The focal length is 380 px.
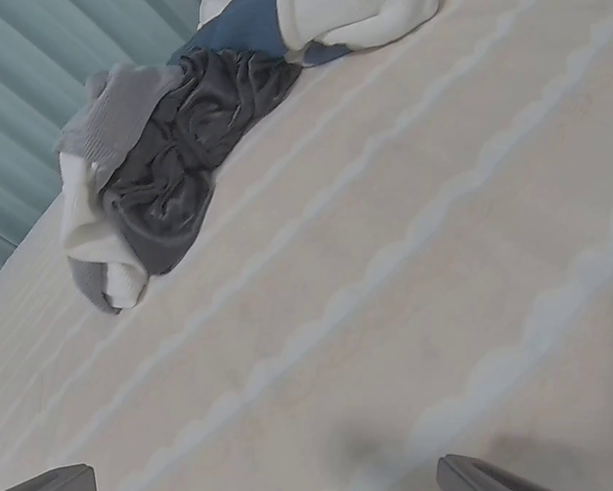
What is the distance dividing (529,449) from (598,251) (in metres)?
0.078

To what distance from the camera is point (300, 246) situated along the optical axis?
232 mm

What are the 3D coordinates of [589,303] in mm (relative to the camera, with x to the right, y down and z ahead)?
(104, 19, 121)

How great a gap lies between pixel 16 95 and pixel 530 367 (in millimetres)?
1723

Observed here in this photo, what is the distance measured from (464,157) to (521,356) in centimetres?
11.2

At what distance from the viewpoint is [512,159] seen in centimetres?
17.8

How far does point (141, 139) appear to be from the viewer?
0.324 m

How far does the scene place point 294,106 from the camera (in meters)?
0.357

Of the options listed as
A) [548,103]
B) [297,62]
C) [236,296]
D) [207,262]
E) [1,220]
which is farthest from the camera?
[1,220]

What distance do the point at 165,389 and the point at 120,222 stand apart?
16.6cm

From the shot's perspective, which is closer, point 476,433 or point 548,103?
point 476,433

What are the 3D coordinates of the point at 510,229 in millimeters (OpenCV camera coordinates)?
(90, -8, 158)

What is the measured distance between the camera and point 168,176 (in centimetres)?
33.8

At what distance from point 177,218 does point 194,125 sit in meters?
0.106

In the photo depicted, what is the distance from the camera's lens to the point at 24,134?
1257mm

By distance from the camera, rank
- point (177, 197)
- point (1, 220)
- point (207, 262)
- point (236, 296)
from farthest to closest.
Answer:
point (1, 220) > point (177, 197) > point (207, 262) > point (236, 296)

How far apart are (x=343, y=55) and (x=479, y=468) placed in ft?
1.232

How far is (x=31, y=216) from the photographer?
4.692 ft

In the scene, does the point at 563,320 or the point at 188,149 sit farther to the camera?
the point at 188,149

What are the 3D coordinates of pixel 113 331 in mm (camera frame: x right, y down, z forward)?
(-175, 77, 309)

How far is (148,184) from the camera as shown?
32.2 cm

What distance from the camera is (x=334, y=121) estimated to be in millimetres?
298

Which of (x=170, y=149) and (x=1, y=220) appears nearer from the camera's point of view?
(x=170, y=149)
